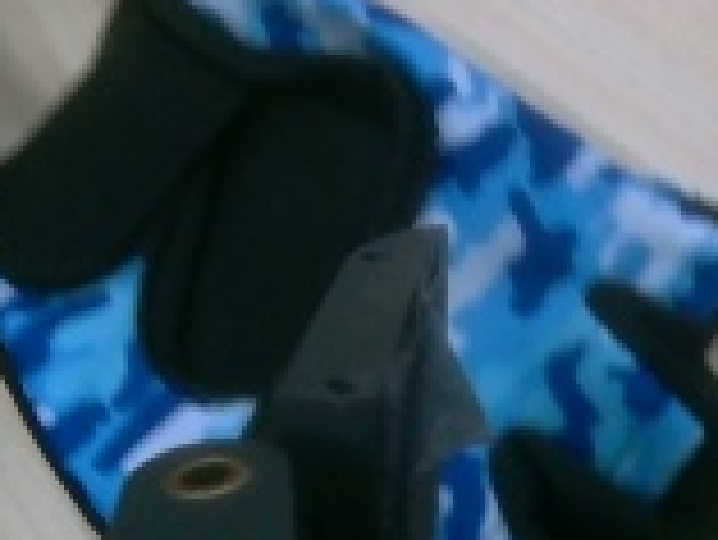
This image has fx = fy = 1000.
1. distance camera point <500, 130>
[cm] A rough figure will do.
16 cm
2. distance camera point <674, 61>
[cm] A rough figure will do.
17 cm
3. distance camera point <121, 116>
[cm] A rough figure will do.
18 cm
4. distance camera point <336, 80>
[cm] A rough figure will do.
17 cm
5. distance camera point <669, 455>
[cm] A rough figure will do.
14 cm
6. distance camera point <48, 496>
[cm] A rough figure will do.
17 cm
